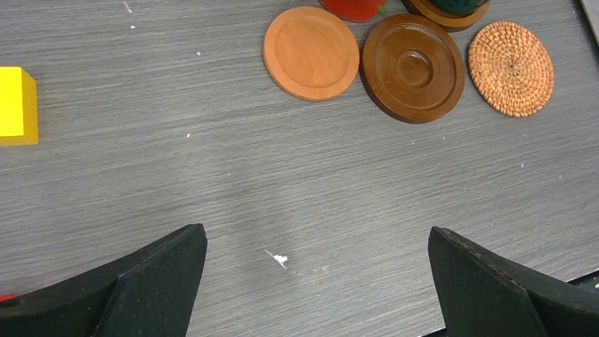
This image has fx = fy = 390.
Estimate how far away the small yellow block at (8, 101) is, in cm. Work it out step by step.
Physical size ~ 5.4 cm
Endpoints: (8, 67), (9, 145)
Size in the image = sqrt((9 - 8)**2 + (145 - 67)**2) = 78 px
Distance = focal length * physical size / size in the image = 390 * 5.4 / 78 = 27.0 cm
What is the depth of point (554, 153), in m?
0.414
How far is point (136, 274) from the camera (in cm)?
9.4
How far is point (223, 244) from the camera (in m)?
0.311
